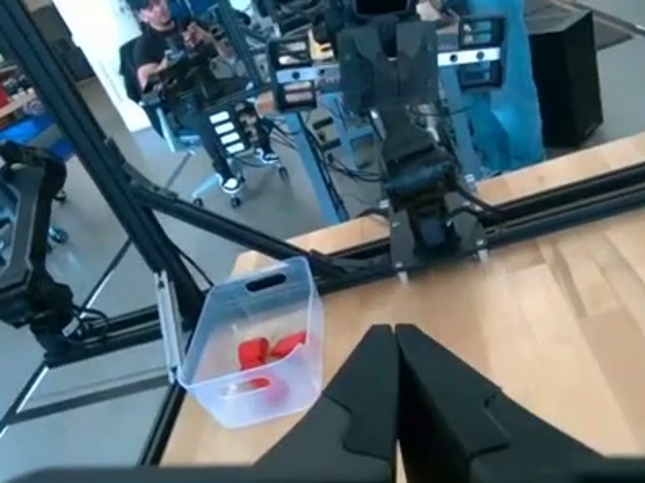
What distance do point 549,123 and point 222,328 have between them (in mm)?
2218

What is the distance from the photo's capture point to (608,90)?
9.563 feet

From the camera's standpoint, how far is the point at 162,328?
71.1 centimetres

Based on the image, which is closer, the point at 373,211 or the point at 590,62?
the point at 373,211

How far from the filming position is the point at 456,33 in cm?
45.3

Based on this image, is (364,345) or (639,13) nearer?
(364,345)

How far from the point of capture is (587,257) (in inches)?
23.42

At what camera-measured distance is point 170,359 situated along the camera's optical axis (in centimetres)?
68.9

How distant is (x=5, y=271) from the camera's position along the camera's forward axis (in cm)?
78.6

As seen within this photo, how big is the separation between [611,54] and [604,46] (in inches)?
7.23

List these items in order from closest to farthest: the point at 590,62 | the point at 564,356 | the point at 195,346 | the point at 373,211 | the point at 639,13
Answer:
the point at 564,356 → the point at 195,346 → the point at 373,211 → the point at 590,62 → the point at 639,13

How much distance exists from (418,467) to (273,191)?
3.152m

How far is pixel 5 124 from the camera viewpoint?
3.720 metres

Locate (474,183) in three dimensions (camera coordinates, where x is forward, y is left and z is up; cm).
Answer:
(82.3, -23.9, 9.1)

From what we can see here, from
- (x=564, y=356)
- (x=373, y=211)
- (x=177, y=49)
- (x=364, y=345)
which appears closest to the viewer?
(x=364, y=345)

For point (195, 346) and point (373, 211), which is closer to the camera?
point (195, 346)

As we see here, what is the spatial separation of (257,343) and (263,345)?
0.036 feet

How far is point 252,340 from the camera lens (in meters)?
0.668

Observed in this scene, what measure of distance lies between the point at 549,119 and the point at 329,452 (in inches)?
106.09

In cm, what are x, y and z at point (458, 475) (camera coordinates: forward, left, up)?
(6.1, -1.6, -2.8)

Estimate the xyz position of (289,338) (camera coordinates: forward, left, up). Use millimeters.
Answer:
(662, 40, -122)

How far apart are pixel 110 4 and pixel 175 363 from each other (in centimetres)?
519.3

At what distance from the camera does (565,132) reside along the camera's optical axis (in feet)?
7.997
